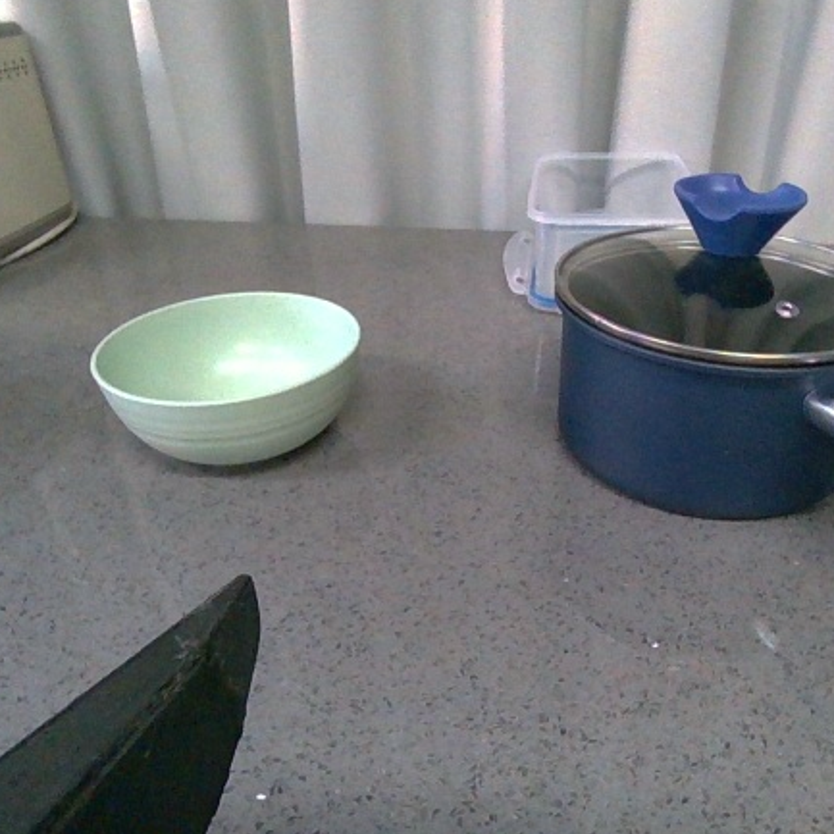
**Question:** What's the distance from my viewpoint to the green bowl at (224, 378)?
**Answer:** Around 0.454 metres

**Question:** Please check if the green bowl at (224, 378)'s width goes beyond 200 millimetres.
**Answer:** No

